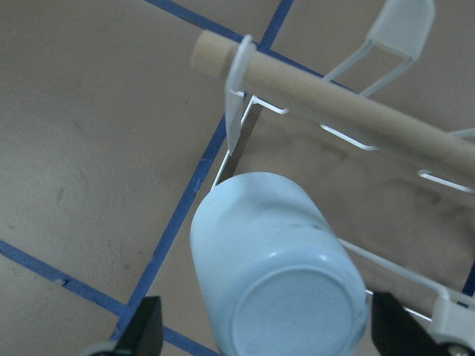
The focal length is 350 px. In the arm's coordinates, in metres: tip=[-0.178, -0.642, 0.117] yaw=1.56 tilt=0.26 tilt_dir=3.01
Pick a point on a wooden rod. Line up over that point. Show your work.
Wooden rod: pixel (334, 100)
Where the gripper would land: (264, 302)
Offset right in the picture ≈ 0.018 m
Offset up in the picture ≈ 0.074 m
Picture right, in the arm's axes = (cos(yaw), sin(yaw)) = (cos(1.56), sin(1.56)) = (0.011, 1.000)
Picture up, in the arm's axes = (-sin(yaw), cos(yaw)) = (-1.000, 0.011)
Move = offset right · picture right + offset up · picture up = 0.018 · (0.011, 1.000) + 0.074 · (-1.000, 0.011) = (-0.074, 0.019) m
Goal = tip + move = (-0.178, -0.642) + (-0.074, 0.019) = (-0.252, -0.623) m
Distance to move = √((-0.074)² + 0.019²) = 0.076 m
Already lined up (within 0.02 m)? 0.076 ≥ 0.02, so no
